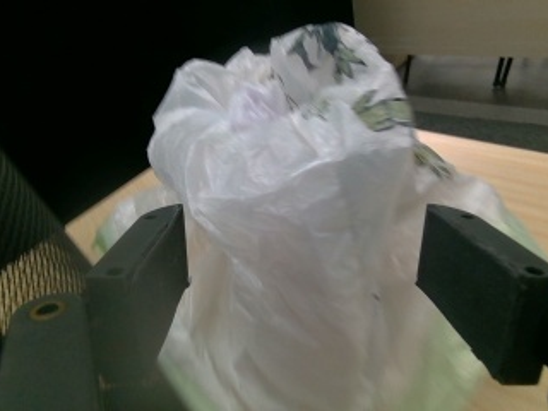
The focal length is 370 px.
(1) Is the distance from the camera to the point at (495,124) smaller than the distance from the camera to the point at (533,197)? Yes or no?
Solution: No.
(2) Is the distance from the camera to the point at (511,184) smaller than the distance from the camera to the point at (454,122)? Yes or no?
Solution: Yes.
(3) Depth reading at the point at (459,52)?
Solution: 1.44 m.
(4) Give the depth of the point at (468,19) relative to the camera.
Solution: 1.35 m.
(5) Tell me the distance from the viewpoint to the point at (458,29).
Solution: 1.39 m.
